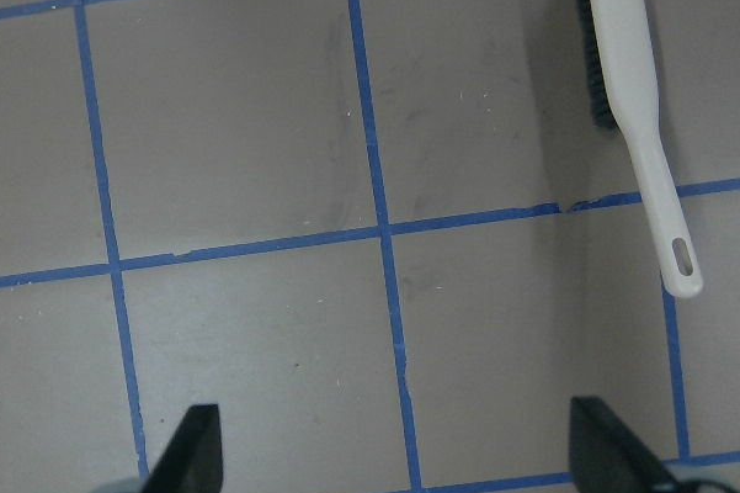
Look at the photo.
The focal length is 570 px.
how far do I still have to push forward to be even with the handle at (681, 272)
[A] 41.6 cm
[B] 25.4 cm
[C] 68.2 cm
[B] 25.4 cm
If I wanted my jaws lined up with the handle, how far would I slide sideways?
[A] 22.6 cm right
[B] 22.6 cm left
[A] 22.6 cm right
